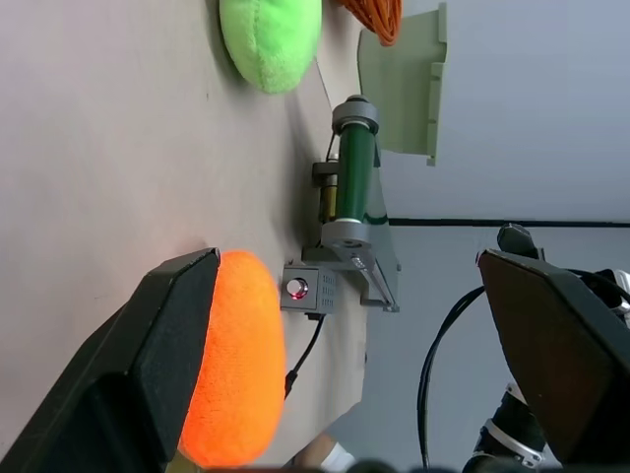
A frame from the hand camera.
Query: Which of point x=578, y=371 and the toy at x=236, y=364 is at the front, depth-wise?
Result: point x=578, y=371
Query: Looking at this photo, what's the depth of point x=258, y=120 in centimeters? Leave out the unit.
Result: 25.2
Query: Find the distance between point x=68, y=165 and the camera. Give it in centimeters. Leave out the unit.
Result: 11.2
